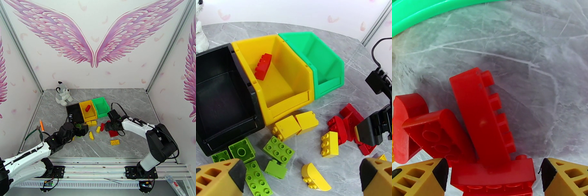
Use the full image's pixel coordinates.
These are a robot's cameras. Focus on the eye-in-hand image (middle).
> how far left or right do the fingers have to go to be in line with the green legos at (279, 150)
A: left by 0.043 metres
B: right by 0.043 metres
A
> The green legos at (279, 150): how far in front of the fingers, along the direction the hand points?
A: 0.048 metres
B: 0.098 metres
B
